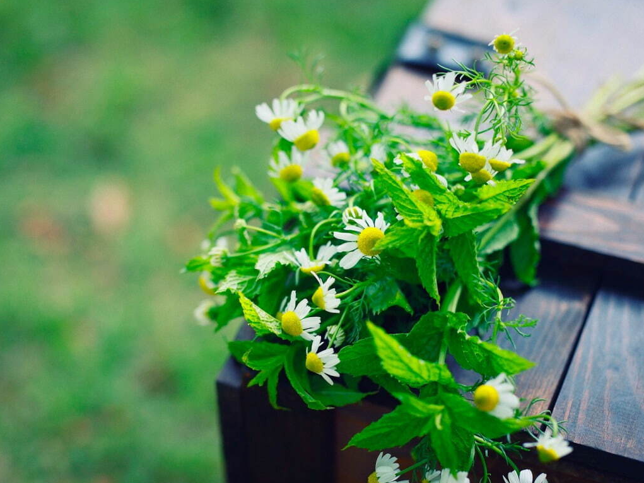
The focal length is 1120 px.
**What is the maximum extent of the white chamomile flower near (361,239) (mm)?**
28

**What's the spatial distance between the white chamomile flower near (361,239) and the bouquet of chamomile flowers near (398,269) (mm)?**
22

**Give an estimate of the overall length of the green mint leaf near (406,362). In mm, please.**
38

